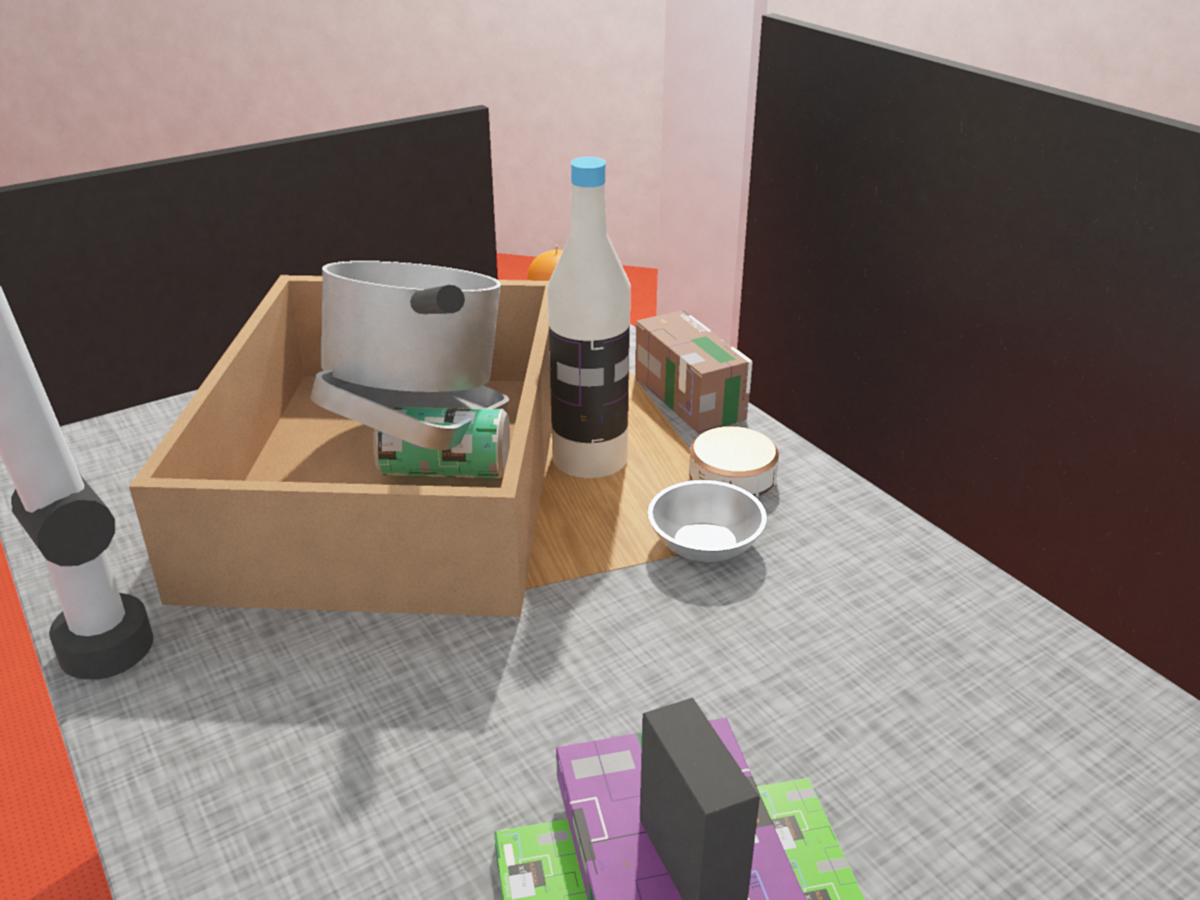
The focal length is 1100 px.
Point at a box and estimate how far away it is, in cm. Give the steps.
Position in the image: (692, 371)
Edge pixels: (666, 404), (717, 336)
Size in the image = sqrt((717 - 666)^2 + (404 - 336)^2) = 85 px
Actual size ≈ 9.0 cm
Depth = focal length * actual size / size in the image = 1100 * 9.0 / 85 = 116.5 cm
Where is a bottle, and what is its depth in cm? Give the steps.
Position in the image: (589, 337)
Edge pixels: (589, 157), (589, 477)
Size in the image = 477 - 157 = 320 px
Actual size ≈ 30.6 cm
Depth = focal length * actual size / size in the image = 1100 * 30.6 / 320 = 105.2 cm
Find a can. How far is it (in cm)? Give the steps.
Position in the image: (735, 459)
Edge pixels: (690, 448), (777, 469)
Size in the image = sqrt((777 - 690)^2 + (469 - 448)^2) = 89 px
Actual size ≈ 8.5 cm
Depth = focal length * actual size / size in the image = 1100 * 8.5 / 89 = 105.1 cm
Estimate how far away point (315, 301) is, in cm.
118.8
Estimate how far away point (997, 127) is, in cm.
117.3
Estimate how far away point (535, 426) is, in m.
0.979
